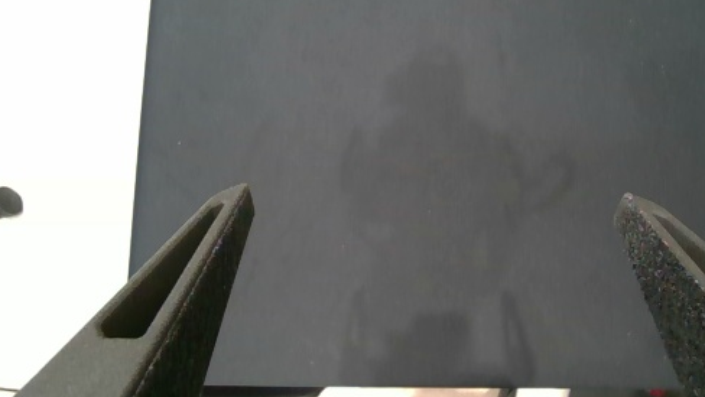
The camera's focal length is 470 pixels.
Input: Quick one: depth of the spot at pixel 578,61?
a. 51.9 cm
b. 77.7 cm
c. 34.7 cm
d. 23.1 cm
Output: c
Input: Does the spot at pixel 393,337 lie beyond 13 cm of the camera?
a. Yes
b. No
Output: a
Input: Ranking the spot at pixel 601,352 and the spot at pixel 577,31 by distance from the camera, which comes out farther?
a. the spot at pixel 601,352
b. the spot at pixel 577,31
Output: b
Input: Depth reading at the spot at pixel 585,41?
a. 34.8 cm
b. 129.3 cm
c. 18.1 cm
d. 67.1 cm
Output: a
